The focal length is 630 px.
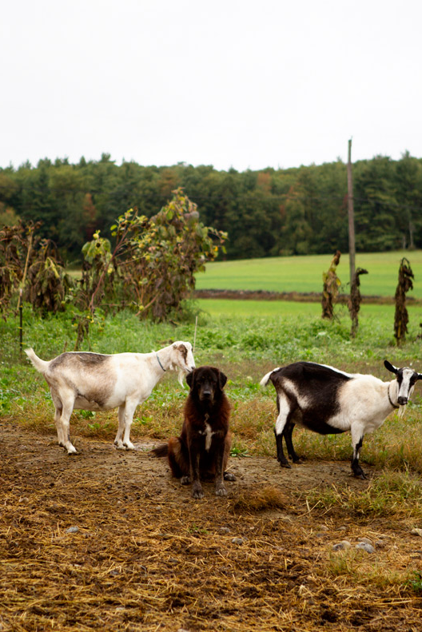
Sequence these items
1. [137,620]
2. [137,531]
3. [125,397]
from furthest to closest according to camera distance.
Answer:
[125,397], [137,531], [137,620]

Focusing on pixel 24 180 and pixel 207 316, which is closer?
pixel 207 316

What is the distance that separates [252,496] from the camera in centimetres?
545

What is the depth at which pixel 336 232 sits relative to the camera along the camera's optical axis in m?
75.5

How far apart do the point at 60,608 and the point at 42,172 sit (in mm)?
61097

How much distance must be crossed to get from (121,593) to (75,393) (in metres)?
3.56

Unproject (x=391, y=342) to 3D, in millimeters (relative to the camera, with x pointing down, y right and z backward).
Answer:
(714, 4872, -17119)

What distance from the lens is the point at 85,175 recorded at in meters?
64.9

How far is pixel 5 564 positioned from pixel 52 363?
323 centimetres

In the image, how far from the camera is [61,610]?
11.3 feet

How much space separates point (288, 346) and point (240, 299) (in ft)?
74.3

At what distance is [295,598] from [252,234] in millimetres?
73191

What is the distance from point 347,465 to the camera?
6.93 metres

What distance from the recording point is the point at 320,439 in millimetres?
7556

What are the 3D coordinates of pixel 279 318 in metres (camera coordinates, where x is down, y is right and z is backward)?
(0.09, 2.50, -23.17)

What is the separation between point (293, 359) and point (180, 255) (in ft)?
22.7

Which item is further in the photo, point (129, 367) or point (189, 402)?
point (129, 367)

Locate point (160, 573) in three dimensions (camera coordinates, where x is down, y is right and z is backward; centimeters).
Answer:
(166, -33, -403)

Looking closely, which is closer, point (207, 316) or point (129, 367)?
point (129, 367)

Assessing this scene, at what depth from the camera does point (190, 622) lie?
11.2ft

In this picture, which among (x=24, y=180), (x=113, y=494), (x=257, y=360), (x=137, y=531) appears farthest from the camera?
(x=24, y=180)

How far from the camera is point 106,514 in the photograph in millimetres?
5113

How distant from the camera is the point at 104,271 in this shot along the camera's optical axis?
12965 mm
